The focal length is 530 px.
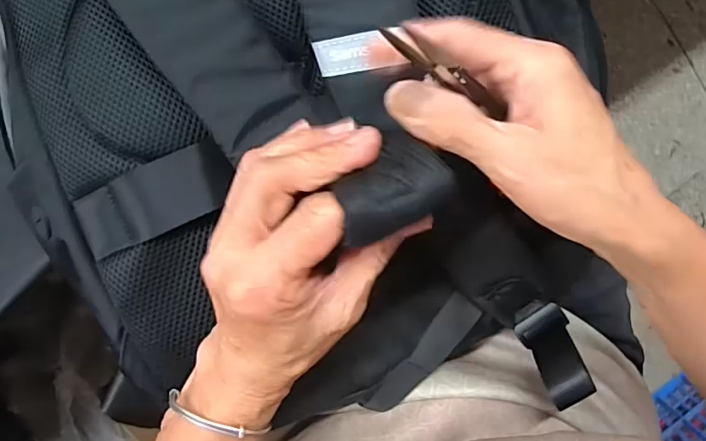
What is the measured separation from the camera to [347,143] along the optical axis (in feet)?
0.722

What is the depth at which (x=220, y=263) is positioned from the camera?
8.45 inches

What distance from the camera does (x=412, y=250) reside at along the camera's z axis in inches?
12.34

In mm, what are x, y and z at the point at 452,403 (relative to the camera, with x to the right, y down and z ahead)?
(65, 120, 330)

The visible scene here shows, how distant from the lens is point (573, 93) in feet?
0.642

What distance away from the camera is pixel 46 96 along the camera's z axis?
264 mm

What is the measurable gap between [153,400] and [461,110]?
0.239m

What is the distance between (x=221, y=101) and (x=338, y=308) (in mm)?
121

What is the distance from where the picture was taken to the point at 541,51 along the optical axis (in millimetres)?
199

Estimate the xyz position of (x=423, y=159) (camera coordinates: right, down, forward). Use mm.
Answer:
(29, -26, 222)

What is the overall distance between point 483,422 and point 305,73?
24.1 centimetres

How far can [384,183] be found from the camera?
0.703 feet

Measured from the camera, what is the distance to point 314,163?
8.44 inches

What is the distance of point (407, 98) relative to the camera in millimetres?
215

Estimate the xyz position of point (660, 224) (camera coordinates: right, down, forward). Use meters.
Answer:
(0.127, 0.000, 0.194)
